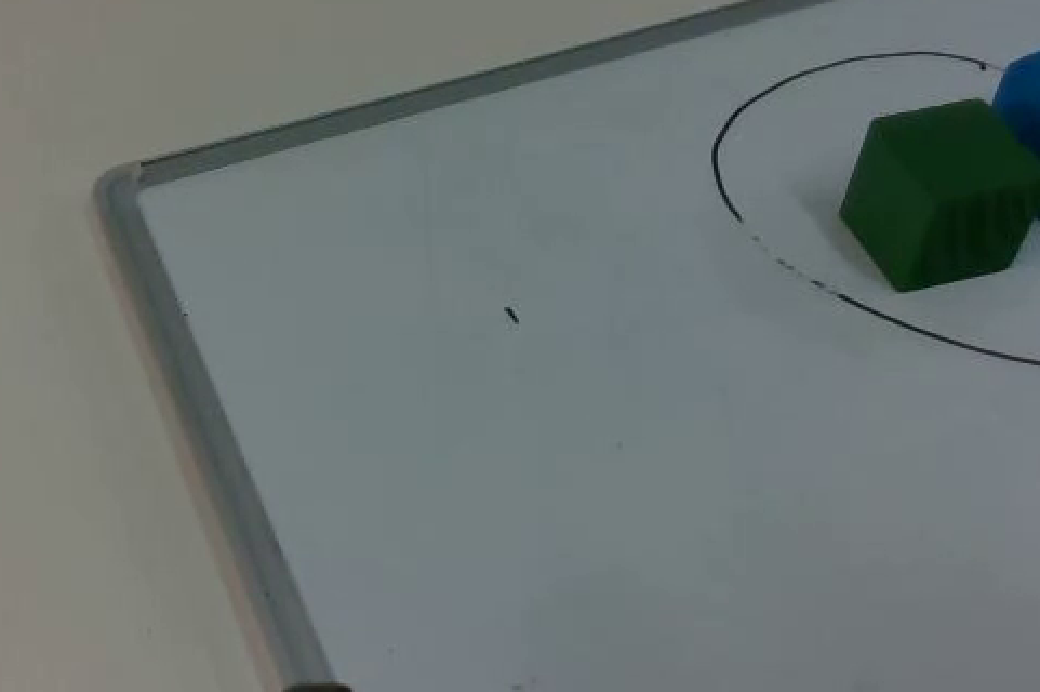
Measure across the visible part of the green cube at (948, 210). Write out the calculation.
True size ≈ 6.7 cm
Edge pixels: (928, 108), (962, 278)
Apparent size = √((962 - 928)² + (278 - 108)²) = 173 px
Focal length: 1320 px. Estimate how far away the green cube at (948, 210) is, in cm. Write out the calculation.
Distance = focal length · true size / apparent size = 1320 · 6.7 / 173 = 51.1 cm
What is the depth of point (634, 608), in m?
0.44
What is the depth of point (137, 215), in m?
0.57
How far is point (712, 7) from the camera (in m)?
0.67
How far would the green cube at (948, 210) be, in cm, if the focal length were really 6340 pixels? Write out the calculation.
Distance = focal length · true size / apparent size = 6340 · 6.7 / 173 = 245.5 cm
